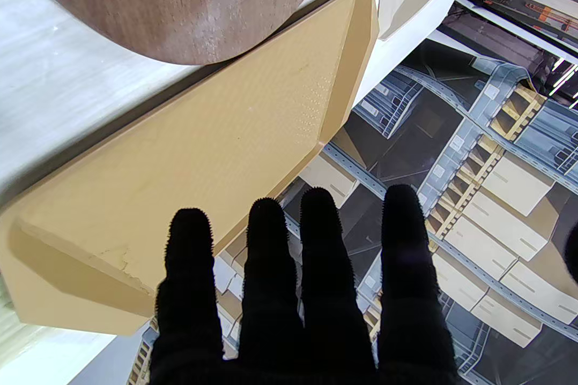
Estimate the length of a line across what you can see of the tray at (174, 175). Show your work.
True size ≈ 39.8 cm
Edge pixels: (14, 303), (361, 79)
Apparent size = √((361 − 14)² + (303 − 79)²) = 413 px
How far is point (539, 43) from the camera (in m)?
1.059
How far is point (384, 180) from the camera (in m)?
0.676
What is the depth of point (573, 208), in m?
0.669
